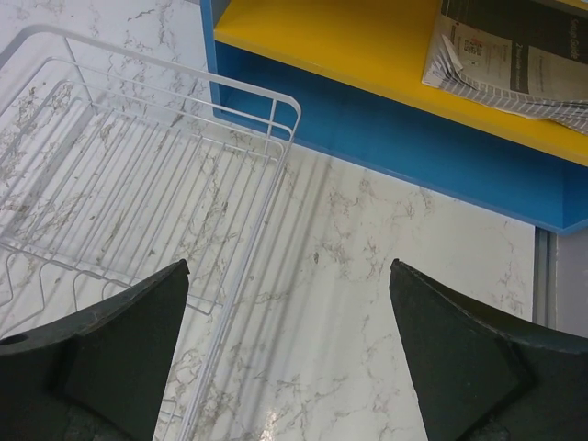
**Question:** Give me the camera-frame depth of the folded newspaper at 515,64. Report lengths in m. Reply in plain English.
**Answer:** The z-distance from the camera to the folded newspaper at 515,64 is 0.379 m.

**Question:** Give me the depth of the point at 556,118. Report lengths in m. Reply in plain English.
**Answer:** The z-distance from the camera to the point at 556,118 is 0.362 m.

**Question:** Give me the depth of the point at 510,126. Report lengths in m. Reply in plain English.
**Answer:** The z-distance from the camera to the point at 510,126 is 0.364 m.

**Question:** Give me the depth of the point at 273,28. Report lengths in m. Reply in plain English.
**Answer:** The z-distance from the camera to the point at 273,28 is 0.373 m.

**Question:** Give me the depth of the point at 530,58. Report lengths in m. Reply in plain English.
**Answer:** The z-distance from the camera to the point at 530,58 is 0.388 m.

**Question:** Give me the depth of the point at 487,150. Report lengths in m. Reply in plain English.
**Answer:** The z-distance from the camera to the point at 487,150 is 0.511 m.

